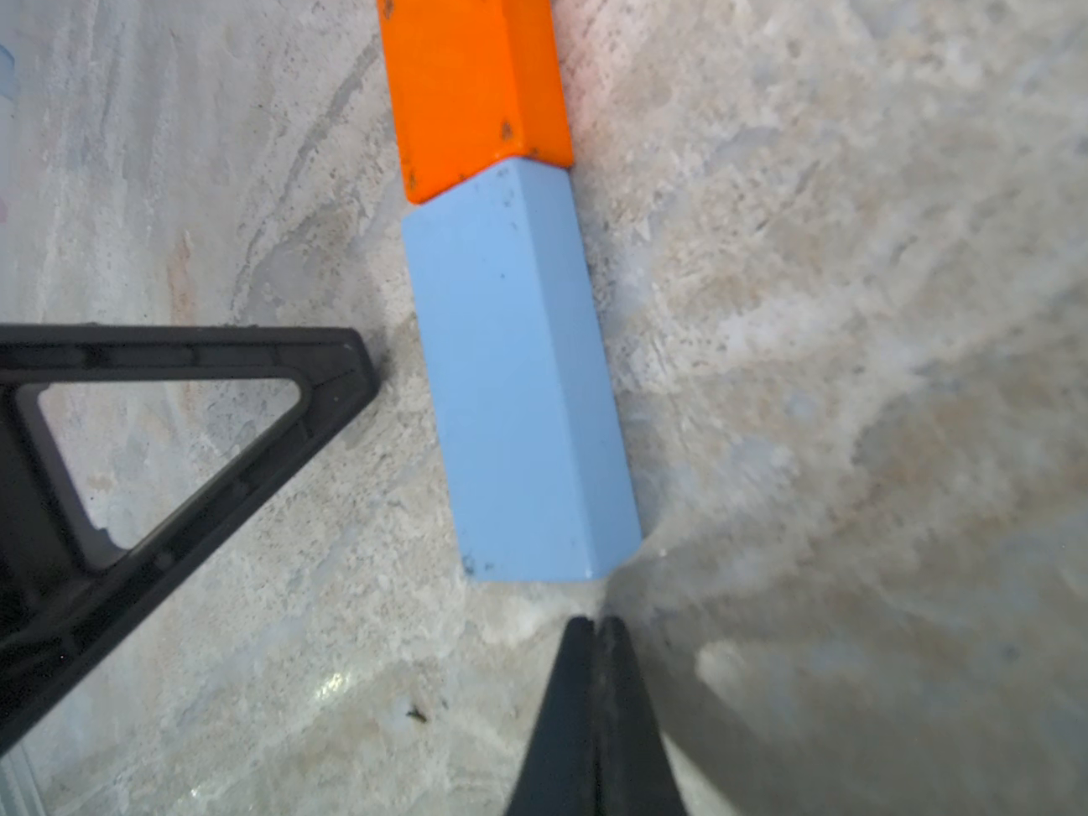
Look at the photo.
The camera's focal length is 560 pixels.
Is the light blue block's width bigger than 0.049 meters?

no

